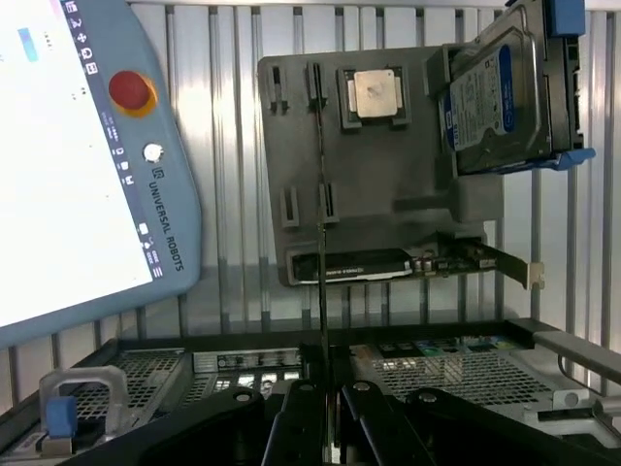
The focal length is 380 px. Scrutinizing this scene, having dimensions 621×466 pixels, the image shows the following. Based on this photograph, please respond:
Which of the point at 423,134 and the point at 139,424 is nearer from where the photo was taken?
the point at 139,424

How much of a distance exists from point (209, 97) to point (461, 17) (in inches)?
10.32

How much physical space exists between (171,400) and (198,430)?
0.223 m

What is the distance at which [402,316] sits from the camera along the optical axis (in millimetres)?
387

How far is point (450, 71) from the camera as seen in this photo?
33.0cm

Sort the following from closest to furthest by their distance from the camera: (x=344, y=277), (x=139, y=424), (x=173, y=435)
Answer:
(x=173, y=435)
(x=139, y=424)
(x=344, y=277)

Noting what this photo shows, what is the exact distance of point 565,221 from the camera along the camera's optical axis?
396 mm

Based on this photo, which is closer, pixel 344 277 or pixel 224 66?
pixel 344 277

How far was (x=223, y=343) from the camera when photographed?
35.7 centimetres

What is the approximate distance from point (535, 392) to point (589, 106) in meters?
0.308

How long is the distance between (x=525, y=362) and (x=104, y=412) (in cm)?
32.0

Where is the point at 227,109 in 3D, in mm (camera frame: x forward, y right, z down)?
(361, -78, -122)

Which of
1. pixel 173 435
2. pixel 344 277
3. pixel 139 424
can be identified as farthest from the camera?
pixel 344 277

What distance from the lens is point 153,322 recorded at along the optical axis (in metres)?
0.367

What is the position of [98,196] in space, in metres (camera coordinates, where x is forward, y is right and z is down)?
(0.328, -0.182, -0.035)

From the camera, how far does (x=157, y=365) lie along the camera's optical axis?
1.066 feet

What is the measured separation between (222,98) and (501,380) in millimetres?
336

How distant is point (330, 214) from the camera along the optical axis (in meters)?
0.348

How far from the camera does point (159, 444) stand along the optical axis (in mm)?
75

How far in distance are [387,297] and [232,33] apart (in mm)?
296

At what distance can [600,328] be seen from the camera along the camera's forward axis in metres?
0.409

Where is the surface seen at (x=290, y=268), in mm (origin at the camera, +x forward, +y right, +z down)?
(328, -16, 26)

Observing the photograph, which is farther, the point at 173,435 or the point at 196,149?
the point at 196,149
